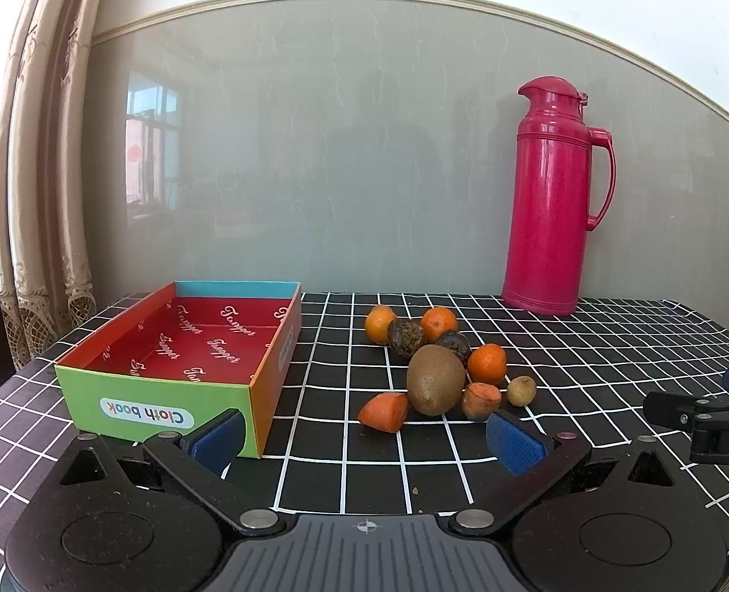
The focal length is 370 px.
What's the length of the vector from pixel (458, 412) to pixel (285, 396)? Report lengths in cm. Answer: 14.7 cm
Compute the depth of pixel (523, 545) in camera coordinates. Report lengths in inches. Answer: 1.8 in
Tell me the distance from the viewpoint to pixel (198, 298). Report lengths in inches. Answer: 16.9 in
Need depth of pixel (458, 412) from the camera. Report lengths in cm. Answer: 28.8 cm
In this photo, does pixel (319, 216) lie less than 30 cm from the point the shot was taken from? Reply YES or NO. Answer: NO
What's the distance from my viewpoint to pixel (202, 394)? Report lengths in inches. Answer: 8.0 in
